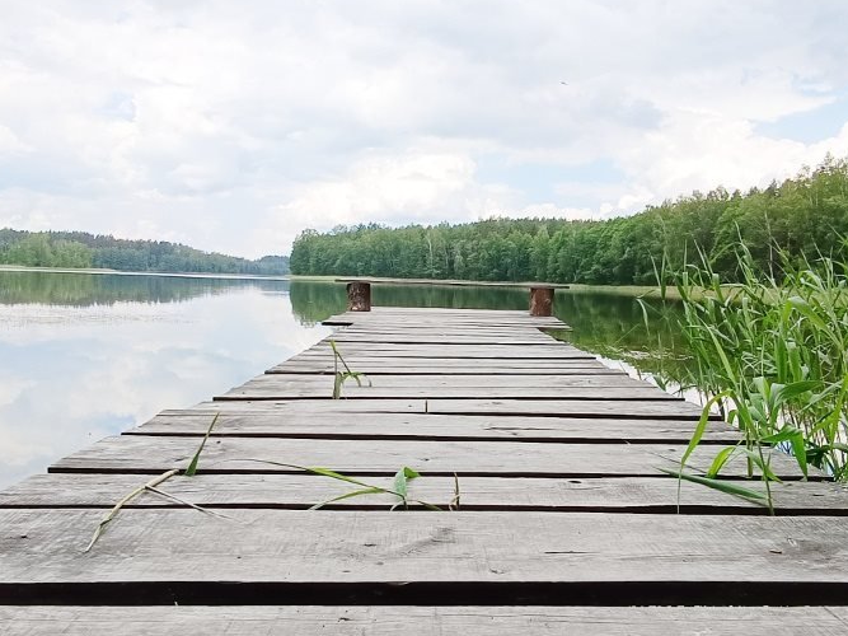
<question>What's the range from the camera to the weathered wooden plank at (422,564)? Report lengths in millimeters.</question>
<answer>It's roughly 840 millimeters from the lens.</answer>
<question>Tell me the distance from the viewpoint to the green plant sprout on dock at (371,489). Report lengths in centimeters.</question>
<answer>Depth: 105.9 centimeters.</answer>
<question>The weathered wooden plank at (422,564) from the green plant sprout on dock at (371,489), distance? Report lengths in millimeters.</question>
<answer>230 millimeters</answer>
